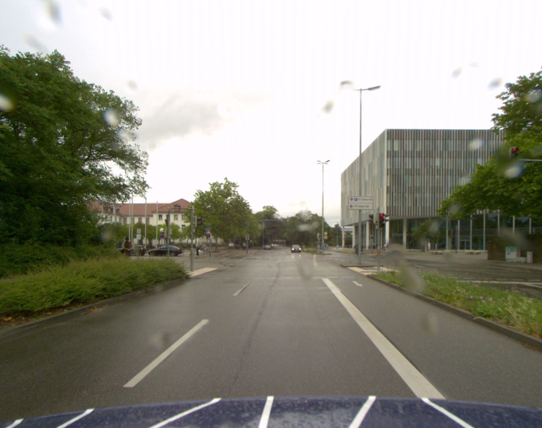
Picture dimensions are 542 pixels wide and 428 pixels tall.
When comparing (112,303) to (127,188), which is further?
(127,188)

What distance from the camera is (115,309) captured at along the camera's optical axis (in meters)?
7.68

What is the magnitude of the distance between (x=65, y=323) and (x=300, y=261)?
2226 centimetres

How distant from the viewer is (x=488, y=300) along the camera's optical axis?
687 centimetres

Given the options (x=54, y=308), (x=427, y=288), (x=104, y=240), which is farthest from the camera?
(x=104, y=240)

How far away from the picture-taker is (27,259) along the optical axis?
12822mm

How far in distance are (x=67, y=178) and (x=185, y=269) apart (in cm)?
1158

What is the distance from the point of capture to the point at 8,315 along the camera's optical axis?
560cm

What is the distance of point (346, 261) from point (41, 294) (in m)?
23.9

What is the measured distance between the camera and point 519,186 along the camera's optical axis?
821 inches

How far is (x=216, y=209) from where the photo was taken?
1913 inches

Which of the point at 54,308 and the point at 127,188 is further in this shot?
the point at 127,188

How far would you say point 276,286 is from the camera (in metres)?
11.7

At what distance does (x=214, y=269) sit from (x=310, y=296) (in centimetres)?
1141

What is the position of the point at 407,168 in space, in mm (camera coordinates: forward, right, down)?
(70458, 31249, -10125)

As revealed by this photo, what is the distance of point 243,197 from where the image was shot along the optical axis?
49504mm

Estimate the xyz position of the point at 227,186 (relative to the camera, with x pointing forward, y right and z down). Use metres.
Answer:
(52.45, -7.48, -4.48)

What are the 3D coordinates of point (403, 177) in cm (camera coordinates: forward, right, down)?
(7026, 3053, -808)

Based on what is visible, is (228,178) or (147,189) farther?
(228,178)

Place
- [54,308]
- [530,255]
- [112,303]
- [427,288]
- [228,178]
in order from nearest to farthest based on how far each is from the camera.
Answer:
1. [54,308]
2. [112,303]
3. [427,288]
4. [530,255]
5. [228,178]

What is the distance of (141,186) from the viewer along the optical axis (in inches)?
1209

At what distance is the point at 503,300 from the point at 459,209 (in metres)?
21.4

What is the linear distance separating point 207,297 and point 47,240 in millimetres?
10910
